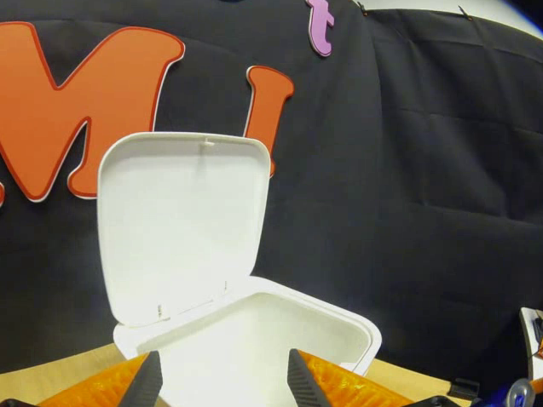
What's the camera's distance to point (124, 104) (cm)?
around 32.7cm

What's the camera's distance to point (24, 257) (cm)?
around 25.0cm

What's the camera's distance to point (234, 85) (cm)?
around 48.0cm

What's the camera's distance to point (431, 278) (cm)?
around 68.0cm

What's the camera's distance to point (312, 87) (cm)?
around 66.6cm

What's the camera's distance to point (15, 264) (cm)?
around 24.0cm

